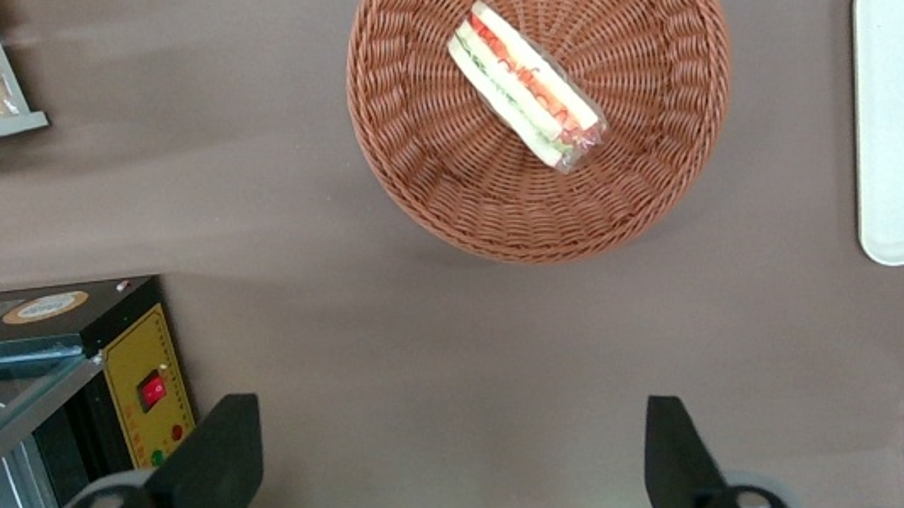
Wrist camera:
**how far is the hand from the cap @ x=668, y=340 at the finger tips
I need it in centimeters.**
This photo doesn't show any cap.

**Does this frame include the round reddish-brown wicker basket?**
yes

